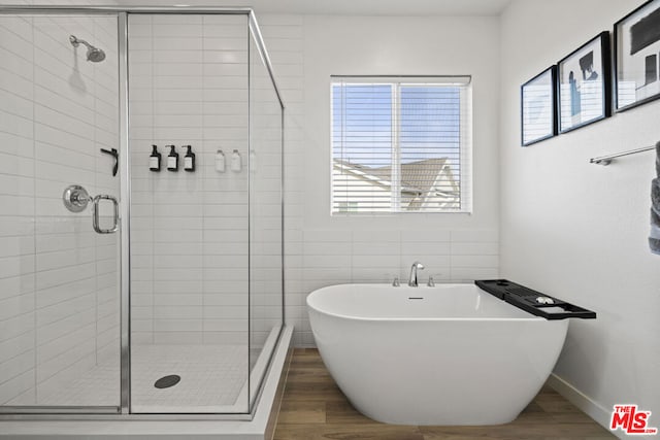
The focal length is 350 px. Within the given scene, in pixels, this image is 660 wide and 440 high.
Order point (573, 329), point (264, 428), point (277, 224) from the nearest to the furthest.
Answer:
point (264, 428)
point (573, 329)
point (277, 224)

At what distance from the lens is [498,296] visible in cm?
231

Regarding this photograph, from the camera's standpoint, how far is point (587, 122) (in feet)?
6.16

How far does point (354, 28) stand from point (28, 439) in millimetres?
3203

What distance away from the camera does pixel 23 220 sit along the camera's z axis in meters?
1.64

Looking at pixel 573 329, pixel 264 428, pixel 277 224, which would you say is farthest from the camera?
pixel 277 224

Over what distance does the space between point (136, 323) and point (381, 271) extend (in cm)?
182

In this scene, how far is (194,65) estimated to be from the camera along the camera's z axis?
167 centimetres

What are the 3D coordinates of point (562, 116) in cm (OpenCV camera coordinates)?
(140, -62, 210)

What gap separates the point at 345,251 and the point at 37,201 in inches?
77.6

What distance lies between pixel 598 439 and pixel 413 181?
77.1 inches

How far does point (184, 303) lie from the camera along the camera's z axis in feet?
5.50

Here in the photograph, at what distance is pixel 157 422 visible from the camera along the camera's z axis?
1.51m

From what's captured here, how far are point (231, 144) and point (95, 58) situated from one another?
2.32ft

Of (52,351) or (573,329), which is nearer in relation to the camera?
(52,351)

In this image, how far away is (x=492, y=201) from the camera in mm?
2891

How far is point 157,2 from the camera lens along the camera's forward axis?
269 cm

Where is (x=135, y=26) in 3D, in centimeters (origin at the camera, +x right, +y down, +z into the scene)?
(-85, -85, 152)

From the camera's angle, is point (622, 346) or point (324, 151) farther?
point (324, 151)

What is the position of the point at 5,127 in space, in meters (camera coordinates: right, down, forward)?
(-1.52, -0.44, 1.63)

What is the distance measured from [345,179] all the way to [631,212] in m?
1.84

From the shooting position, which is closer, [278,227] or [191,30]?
[191,30]

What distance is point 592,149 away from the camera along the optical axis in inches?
73.9
